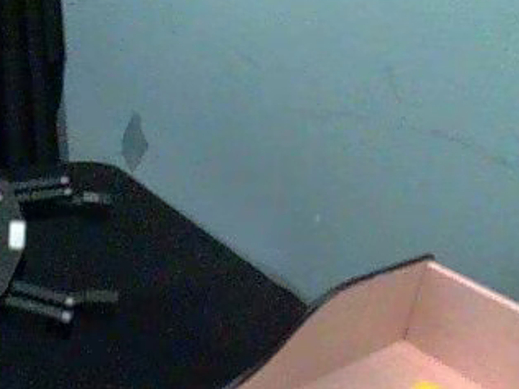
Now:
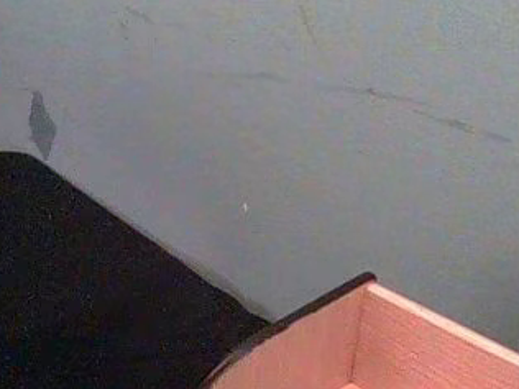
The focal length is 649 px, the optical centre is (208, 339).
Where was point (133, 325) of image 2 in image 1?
[213, 306]
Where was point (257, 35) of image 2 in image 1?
[346, 83]
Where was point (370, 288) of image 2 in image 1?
[430, 264]
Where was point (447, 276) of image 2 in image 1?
[480, 276]
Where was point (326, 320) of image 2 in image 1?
[396, 283]
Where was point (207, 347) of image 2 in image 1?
[274, 328]
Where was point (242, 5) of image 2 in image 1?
[337, 60]
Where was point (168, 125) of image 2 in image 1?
[256, 149]
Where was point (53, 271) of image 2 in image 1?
[143, 259]
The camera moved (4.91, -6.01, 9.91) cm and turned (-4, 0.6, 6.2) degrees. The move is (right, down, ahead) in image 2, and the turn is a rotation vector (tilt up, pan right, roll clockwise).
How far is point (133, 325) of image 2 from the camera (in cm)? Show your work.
Same point in image 1: (213, 306)
Lens distortion: small
Without the rotation = (213, 306) rotated by (4, -0.6, -6.2) degrees = (200, 260)
Shift in x = 200 - 133 = 67 px
Pixels from centre = 200 - 208 = -8 px
Depth = (focal length * move right - pixels from centre * move ahead) / shift = (649 * 4.91 - (-8) * 9.91) / 67 = (3186.59 - (-79.28)) / 67 = 3265.87 / 67 = 48.7 cm
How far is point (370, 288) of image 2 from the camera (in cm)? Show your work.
Same point in image 1: (430, 264)
Lens distortion: small
Without the rotation = (430, 264) rotated by (4, -0.6, -6.2) degrees = (413, 195)
Shift in y = 195 - 288 = -93 px
Pixels from centre = 195 - 339 = -144 px
Depth = (focal length * move down - pixels from centre * move ahead) / shift = (649 * (-6.01) - (-144) * 9.91) / (-93) = (-3900.49 - (-1427.04)) / (-93) = -2473.45 / (-93) = 26.6 cm
